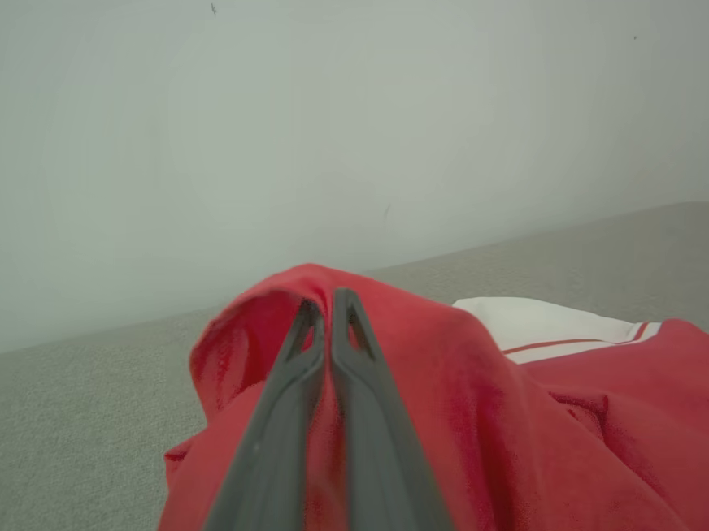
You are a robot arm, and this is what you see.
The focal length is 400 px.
<question>From where the camera is, is the surface at (643, 436) the more distant one compared to the surface at (110, 137)?</question>
<answer>No</answer>
<question>How do the surface at (259, 32) and the surface at (1, 449) compare, which is closer to the camera?</question>
<answer>The surface at (1, 449)</answer>
<question>Looking at this photo, would you say the surface at (176, 116) is nearer to the camera than the surface at (126, 523)?</question>
<answer>No</answer>
<question>please estimate depth for the surface at (502, 235)
A rough figure will do.</question>
<answer>Around 661 mm</answer>
<question>Give an estimate of the distance between the surface at (126, 523) and the surface at (110, 137). A rough figure will do.</question>
<answer>Around 383 mm</answer>
